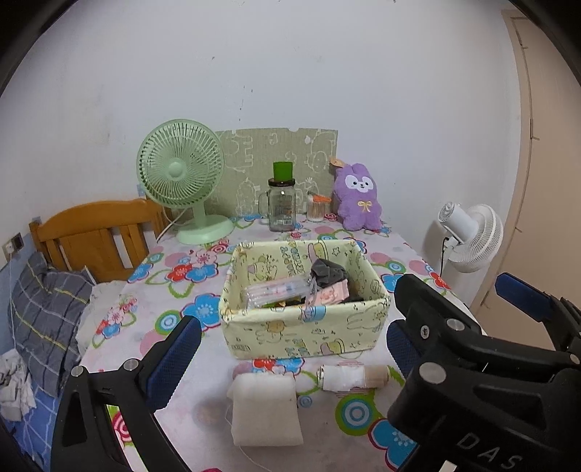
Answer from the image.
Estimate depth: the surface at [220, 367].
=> approx. 261 millimetres
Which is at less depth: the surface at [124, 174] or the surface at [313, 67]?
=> the surface at [313, 67]
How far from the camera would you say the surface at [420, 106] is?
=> approx. 578 millimetres
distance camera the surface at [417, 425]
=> approx. 41 millimetres
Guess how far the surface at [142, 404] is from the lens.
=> approx. 46 millimetres
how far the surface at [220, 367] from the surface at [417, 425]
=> approx. 276 millimetres
